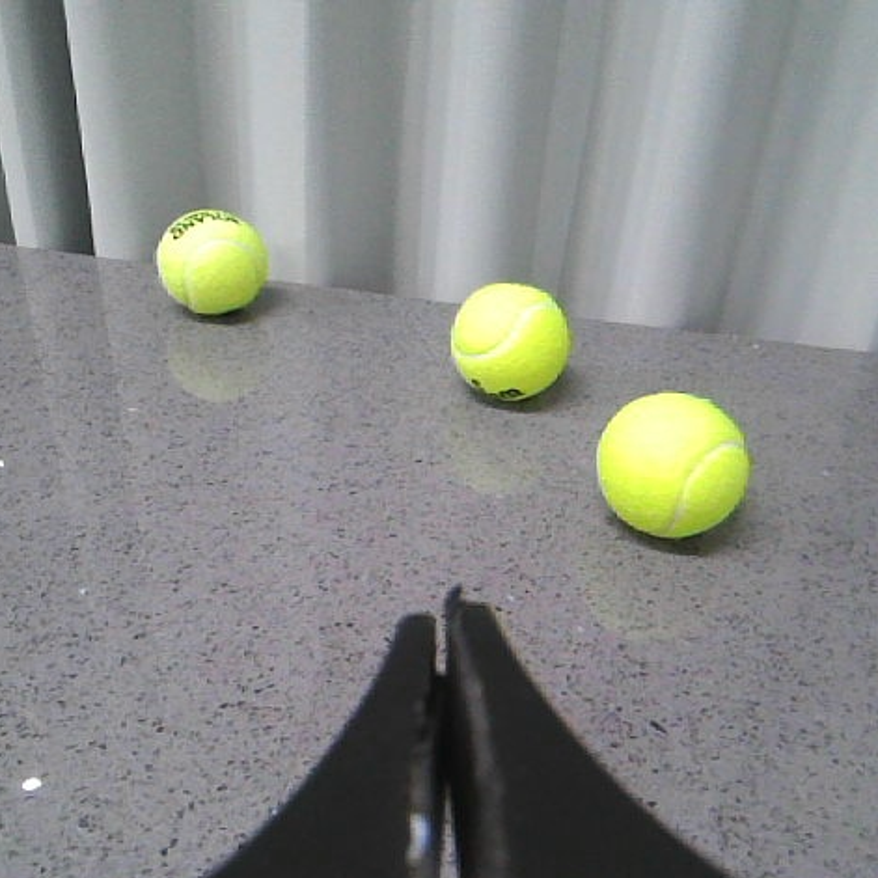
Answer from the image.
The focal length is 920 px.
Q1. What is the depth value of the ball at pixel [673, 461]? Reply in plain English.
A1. That's 40 centimeters.

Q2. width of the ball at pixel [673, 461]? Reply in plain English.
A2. roughly 7 centimeters

